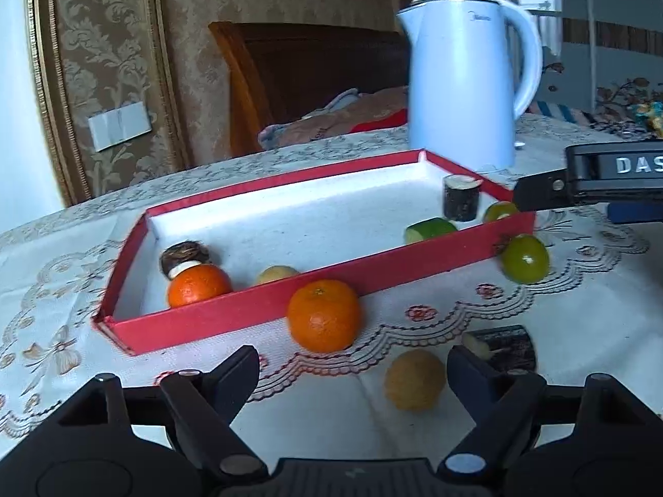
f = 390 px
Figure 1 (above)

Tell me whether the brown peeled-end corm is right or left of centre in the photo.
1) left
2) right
1) left
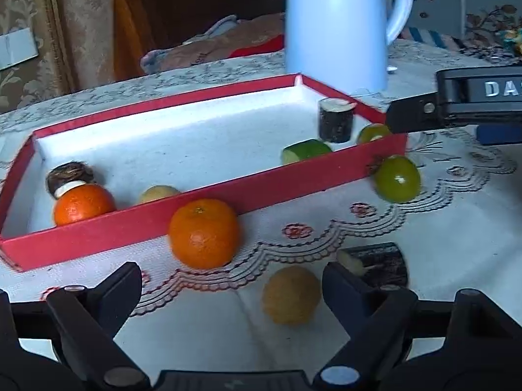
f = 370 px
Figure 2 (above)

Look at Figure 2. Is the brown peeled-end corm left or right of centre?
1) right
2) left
2) left
